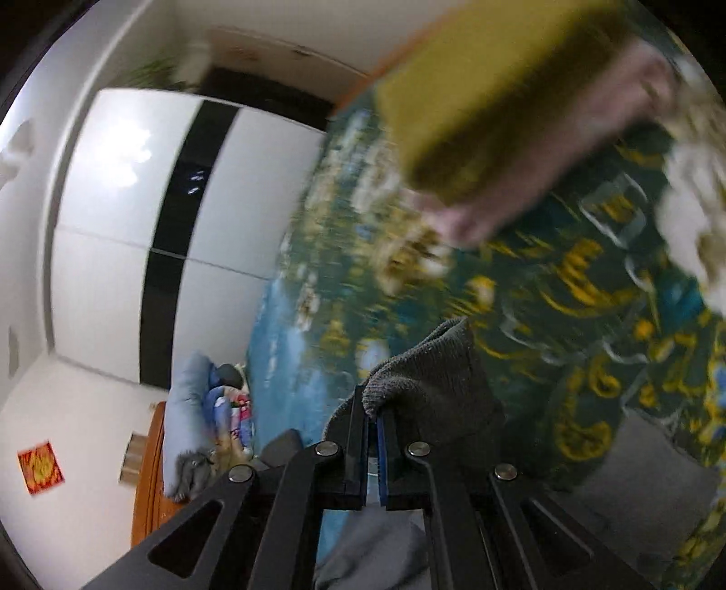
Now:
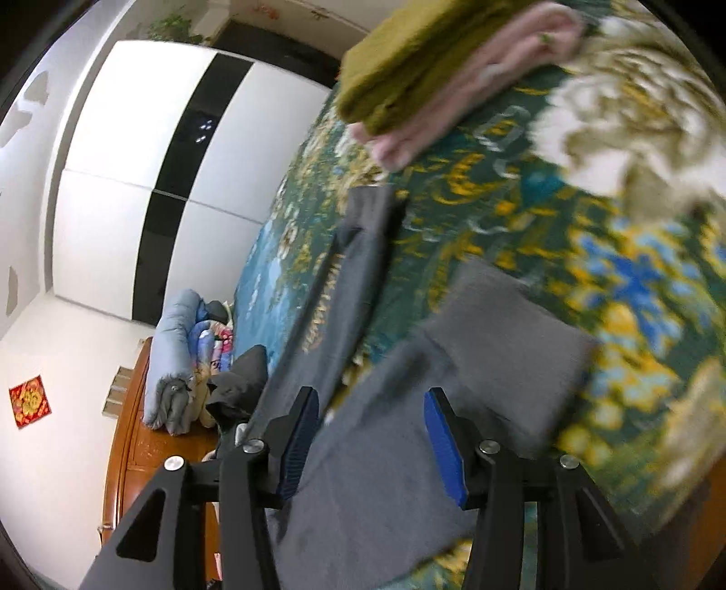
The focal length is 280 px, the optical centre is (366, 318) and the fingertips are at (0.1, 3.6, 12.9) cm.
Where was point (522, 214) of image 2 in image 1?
[665, 342]
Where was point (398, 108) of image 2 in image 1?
[482, 169]
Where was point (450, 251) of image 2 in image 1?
[580, 379]
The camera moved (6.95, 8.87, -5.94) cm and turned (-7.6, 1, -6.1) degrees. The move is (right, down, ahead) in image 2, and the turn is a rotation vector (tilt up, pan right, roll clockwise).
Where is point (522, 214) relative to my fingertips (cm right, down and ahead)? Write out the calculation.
In image 1: (665, 342)
Lens distortion: too large to triangulate
Estimated depth ≈ 15.6 cm
Right of the camera ≈ 10.3 cm
Down from the camera ≈ -6.9 cm
Offset = (right, down, depth) − fingertips = (10.3, -6.9, 15.6) − (0.1, 3.6, 12.9) = (10.2, -10.5, 2.7) cm
Between the fingers? no
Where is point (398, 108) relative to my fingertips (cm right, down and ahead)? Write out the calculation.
In image 1: (482, 169)
Lens distortion: too large to triangulate
Estimated depth ≈ 22.2 cm
Right of the camera ≈ 3.2 cm
Down from the camera ≈ -21.2 cm
Offset = (right, down, depth) − fingertips = (3.2, -21.2, 22.2) − (0.1, 3.6, 12.9) = (3.1, -24.8, 9.3) cm
Between the fingers? no
